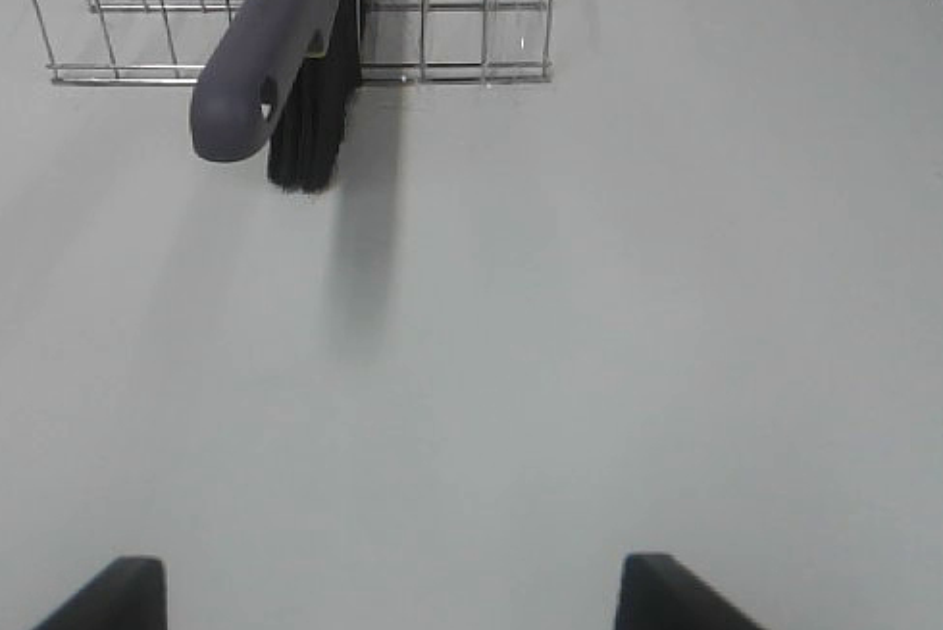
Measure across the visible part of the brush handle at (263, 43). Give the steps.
Physical size ≈ 3.0 cm
Endpoints: (232, 24), (299, 65)
Size in the image = √((299 − 232)² + (65 − 24)²) = 79 px
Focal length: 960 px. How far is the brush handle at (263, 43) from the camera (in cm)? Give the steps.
Distance = focal length × physical size ÷ size in the image = 960 × 3.0 ÷ 79 = 36.5 cm
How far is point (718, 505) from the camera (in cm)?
39.3
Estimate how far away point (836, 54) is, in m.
0.585
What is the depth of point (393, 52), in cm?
59.7
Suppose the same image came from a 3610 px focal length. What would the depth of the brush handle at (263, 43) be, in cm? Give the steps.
Distance = focal length × physical size ÷ size in the image = 3610 × 3.0 ÷ 79 = 137.1 cm
